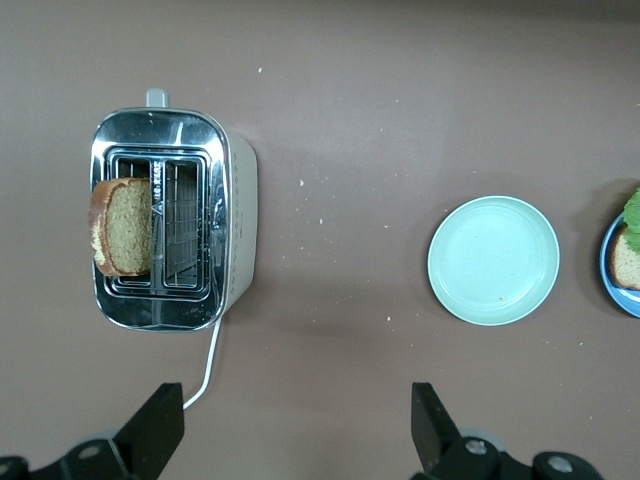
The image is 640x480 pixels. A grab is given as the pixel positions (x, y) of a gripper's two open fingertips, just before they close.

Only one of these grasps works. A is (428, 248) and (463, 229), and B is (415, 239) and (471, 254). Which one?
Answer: B

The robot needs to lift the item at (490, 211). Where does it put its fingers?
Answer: [[420, 282], [467, 260]]

